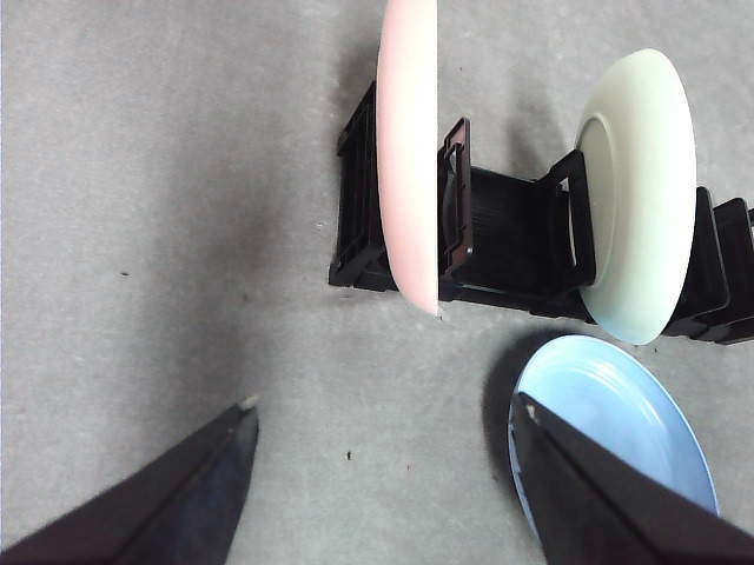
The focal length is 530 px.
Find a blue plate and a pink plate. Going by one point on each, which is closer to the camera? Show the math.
Blue plate: pixel (613, 412), depth ≈ 43.9 cm
Pink plate: pixel (407, 154), depth ≈ 23.8 cm
Depths: 23.8 < 43.9
Closer: pink plate
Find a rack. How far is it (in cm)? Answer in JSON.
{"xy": [507, 236], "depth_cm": 44.5}
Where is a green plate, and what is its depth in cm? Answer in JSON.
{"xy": [636, 190], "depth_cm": 30.1}
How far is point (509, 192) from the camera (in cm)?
45.7
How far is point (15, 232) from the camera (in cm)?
31.8
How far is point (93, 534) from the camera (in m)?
0.072
